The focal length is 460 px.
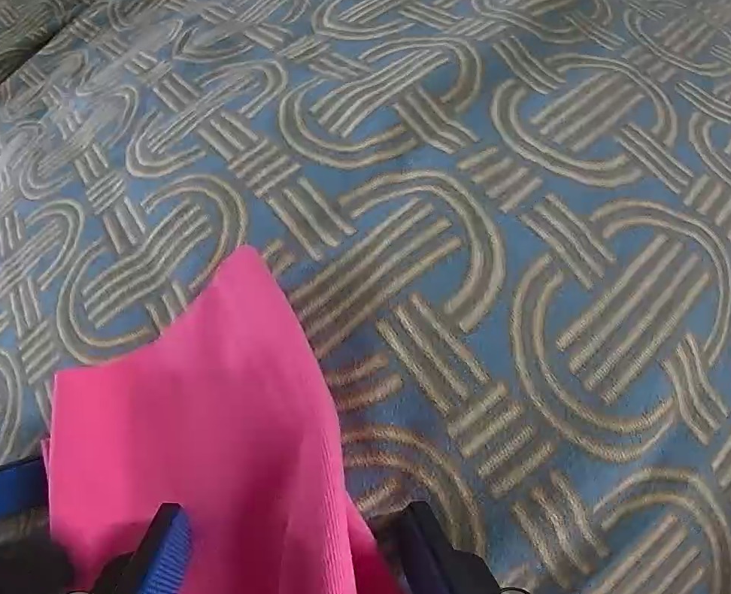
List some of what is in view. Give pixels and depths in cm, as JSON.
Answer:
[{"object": "pink pants", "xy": [233, 468], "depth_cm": 11.2}]

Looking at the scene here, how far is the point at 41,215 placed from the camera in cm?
18.5

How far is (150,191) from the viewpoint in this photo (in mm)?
171

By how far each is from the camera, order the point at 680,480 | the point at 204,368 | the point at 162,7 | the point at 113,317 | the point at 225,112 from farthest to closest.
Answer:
the point at 162,7 > the point at 225,112 > the point at 113,317 > the point at 204,368 > the point at 680,480

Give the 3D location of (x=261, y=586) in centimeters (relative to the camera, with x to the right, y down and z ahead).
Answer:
(-2.5, 7.2, 9.8)

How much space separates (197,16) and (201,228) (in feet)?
0.588

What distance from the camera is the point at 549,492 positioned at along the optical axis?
96 millimetres

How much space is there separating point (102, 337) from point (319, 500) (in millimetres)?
101

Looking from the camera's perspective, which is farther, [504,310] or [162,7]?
[162,7]

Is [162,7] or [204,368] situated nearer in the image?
[204,368]

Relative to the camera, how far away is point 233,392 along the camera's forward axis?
119mm

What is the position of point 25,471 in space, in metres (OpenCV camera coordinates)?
(-0.113, 0.054, 0.116)

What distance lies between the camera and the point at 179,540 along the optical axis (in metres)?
0.095

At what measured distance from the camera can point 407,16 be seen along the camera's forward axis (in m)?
0.188

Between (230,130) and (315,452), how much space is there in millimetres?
133

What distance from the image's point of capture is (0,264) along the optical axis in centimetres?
17.8

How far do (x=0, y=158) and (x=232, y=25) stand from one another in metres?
0.174

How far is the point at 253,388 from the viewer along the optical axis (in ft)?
0.386
